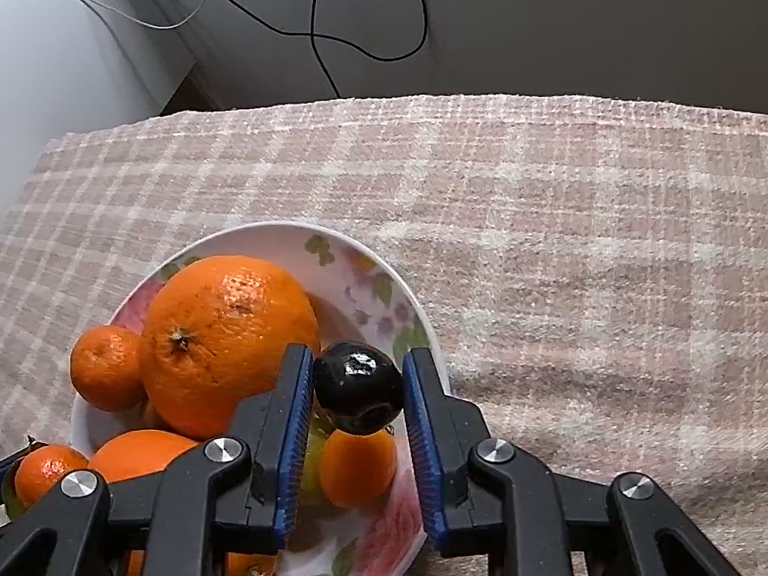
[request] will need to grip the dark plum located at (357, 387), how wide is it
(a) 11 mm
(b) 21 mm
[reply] b
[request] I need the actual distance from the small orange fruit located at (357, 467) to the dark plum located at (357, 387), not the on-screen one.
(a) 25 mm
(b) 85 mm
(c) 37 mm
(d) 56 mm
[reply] c
